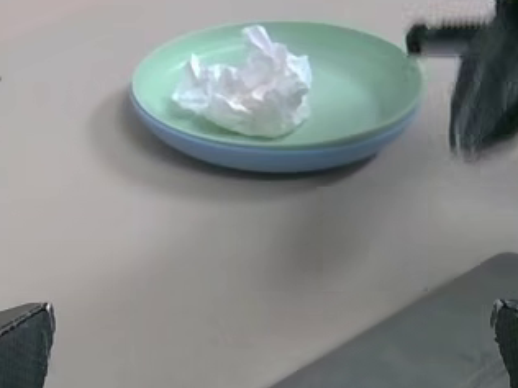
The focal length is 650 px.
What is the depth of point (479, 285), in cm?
26.8
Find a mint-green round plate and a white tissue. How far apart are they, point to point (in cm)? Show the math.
Mint-green round plate: at (366, 92), depth ≈ 43.7 cm
White tissue: at (259, 97), depth ≈ 40.1 cm
Offset across the image ≈ 7.6 cm
Depth offset = 43.7 - 40.1 = 3.6 cm
Total distance = sqrt(offset across the image^2 + depth offset^2) = sqrt(7.6^2 + 3.6^2) = 8.4 cm
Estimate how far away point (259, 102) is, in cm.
40.0
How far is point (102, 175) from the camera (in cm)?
38.4
